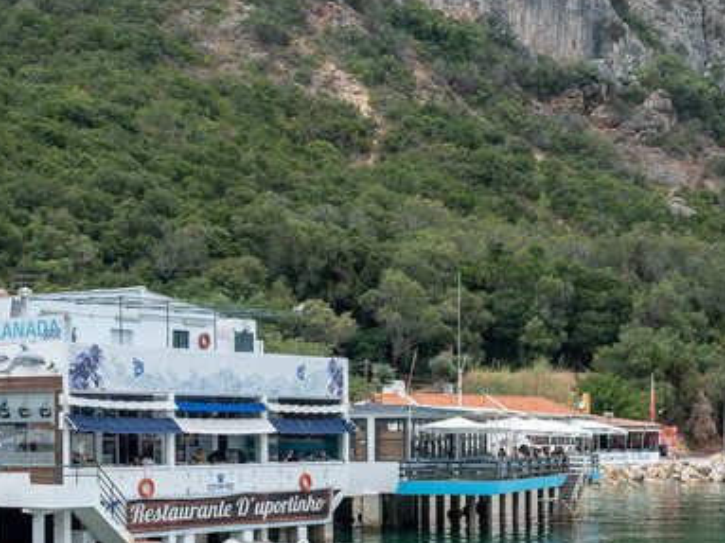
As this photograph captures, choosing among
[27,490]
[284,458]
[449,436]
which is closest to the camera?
[27,490]

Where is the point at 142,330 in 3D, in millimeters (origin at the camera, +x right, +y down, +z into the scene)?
(-7059, 1901, 47924)

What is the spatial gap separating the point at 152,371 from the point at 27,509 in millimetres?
5640

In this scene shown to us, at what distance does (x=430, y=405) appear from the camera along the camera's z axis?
64428 mm

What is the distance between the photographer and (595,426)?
76.5 m

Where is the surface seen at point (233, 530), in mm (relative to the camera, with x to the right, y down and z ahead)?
(-4005, 8086, 46032)

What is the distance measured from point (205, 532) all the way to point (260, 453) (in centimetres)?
454

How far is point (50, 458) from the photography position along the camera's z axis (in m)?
40.6

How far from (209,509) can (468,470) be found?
547 inches

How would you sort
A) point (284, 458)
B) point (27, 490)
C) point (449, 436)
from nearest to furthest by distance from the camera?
point (27, 490) → point (284, 458) → point (449, 436)

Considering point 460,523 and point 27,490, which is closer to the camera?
point 27,490

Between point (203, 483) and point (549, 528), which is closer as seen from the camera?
point (203, 483)

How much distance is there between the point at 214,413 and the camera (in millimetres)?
46252

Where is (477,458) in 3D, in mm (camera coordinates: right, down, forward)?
(4466, 7259, 56766)

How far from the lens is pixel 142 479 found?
139 feet

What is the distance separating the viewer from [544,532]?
57.8 metres

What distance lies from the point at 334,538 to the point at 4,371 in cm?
1645

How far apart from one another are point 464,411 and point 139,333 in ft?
66.6

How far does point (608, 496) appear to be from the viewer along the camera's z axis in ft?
259

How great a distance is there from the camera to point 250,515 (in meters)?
46.5

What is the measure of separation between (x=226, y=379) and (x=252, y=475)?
3215 mm

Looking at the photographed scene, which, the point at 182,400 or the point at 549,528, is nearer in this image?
the point at 182,400

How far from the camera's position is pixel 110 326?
4641 cm
